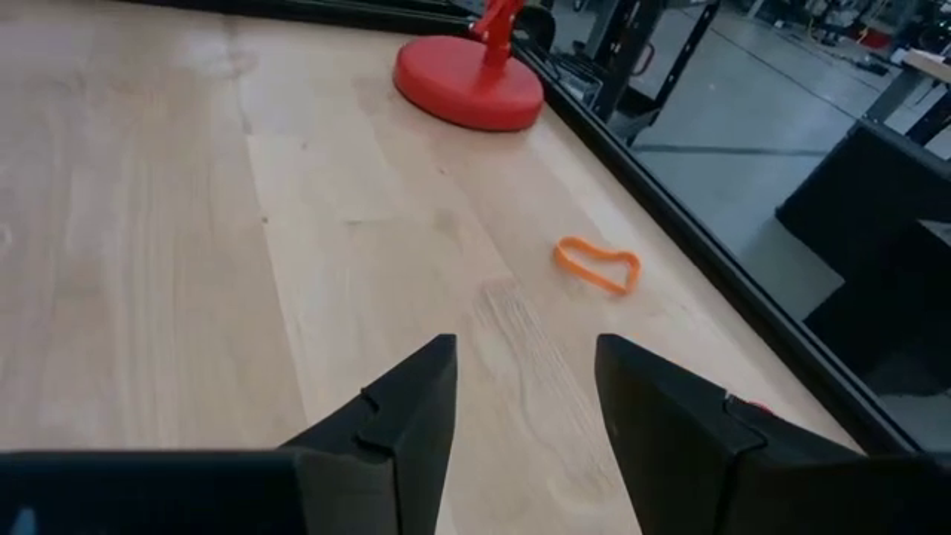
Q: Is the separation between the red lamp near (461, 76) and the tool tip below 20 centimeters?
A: no
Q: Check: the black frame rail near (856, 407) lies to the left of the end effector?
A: no
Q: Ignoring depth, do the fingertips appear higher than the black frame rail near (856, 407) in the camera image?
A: yes
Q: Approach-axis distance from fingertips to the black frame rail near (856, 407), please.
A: around 14.7 centimeters
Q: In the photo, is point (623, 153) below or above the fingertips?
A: above
